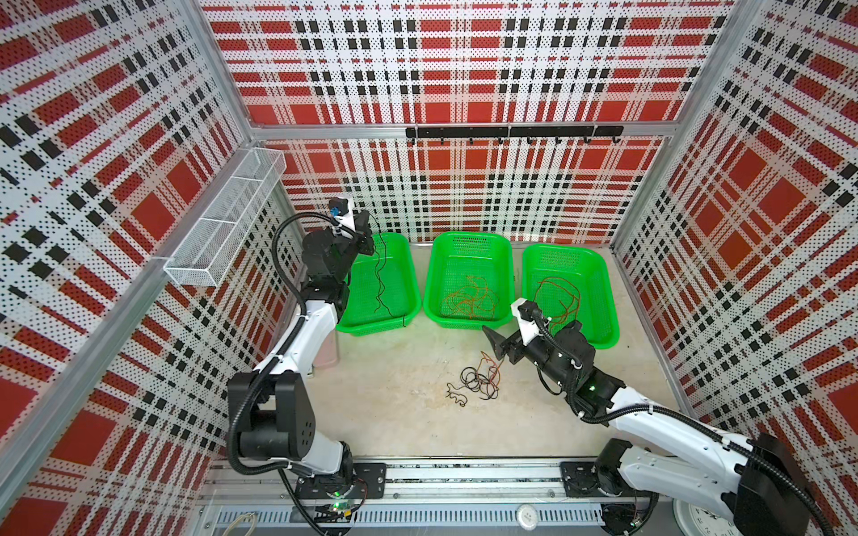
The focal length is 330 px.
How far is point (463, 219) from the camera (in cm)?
121.6
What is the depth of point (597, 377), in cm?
60.5
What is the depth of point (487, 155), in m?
1.004
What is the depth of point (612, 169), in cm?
103.2
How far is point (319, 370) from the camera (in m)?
0.923
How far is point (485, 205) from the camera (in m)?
1.161
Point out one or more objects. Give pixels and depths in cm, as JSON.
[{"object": "white wire mesh shelf", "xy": [234, 208], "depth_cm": 79.8}]
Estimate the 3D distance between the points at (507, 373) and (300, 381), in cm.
61.5
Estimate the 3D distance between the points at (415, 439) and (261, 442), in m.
0.452
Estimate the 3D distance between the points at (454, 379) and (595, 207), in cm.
77.5
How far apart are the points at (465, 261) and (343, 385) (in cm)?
57.1
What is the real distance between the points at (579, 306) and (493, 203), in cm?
45.4
